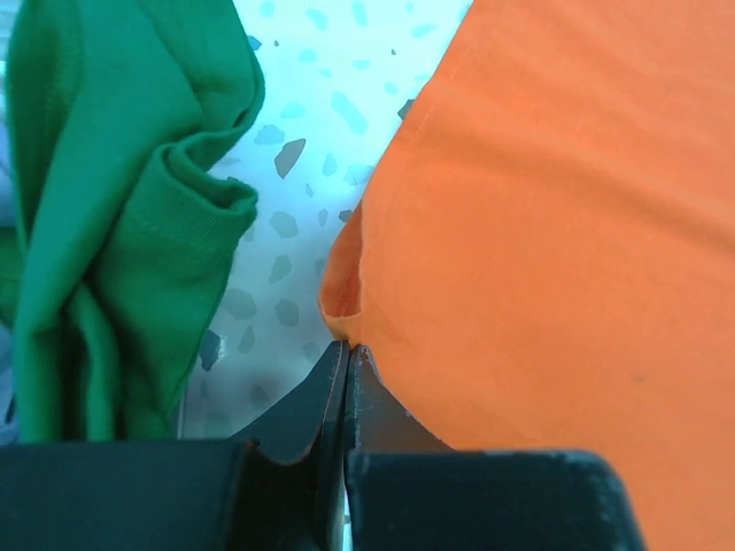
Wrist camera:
Input: between pixel (324, 343) and pixel (48, 210) which is further from camera
Output: pixel (324, 343)
Input: Need the closer of pixel (697, 280) and pixel (176, 91) to the camera.
Output: pixel (176, 91)
Input: camera-to-pixel (693, 341) minus camera-to-pixel (4, 210) (cm)? Number only.
Output: 8.1
Input: Please report the distance between the lens and pixel (400, 355). Report lengths in cm. Number only.
Output: 22.9
Input: Distance from pixel (693, 341) to pixel (176, 91) (cm)? Number only.
Output: 28.6
